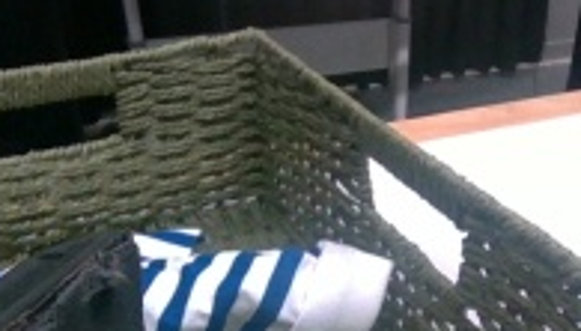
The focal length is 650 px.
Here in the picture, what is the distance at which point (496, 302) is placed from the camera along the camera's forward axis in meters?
0.21

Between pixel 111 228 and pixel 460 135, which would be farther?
pixel 460 135

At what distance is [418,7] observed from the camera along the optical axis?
244.6cm

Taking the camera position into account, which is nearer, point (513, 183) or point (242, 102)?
point (242, 102)

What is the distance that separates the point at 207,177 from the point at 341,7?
1.71m

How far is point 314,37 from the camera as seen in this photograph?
1.94 m

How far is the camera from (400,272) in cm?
27.8

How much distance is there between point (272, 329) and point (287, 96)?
0.481ft

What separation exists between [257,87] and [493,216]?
23.6cm

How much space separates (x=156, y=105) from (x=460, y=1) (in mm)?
2298

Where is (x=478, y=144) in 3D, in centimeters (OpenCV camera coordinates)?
(16.2, -1.9, 54.8)

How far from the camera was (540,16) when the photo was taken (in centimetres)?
265.6

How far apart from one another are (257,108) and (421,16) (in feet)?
7.12

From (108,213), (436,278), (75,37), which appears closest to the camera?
(436,278)

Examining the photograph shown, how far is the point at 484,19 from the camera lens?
2.57 m

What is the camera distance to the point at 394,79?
199.7 cm

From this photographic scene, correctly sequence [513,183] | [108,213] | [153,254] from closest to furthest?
1. [153,254]
2. [108,213]
3. [513,183]

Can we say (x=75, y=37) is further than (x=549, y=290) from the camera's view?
Yes

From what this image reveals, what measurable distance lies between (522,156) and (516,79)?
2266mm

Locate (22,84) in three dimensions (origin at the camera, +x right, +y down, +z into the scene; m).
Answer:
(-0.137, -0.040, 0.370)

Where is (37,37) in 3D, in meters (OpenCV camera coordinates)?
(-0.594, -0.300, 1.714)

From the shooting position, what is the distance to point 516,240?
0.19 meters

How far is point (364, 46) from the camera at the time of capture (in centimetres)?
200.2
